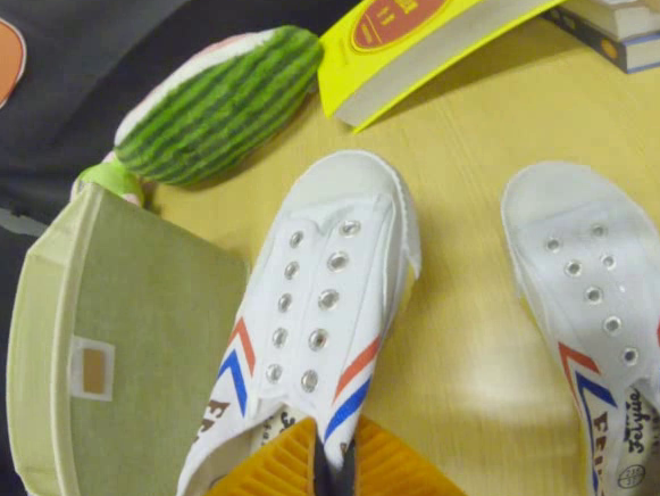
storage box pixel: x=118, y=356
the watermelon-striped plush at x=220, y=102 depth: 0.32 m
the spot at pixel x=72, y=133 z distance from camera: 0.60 m
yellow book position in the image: x=425, y=27
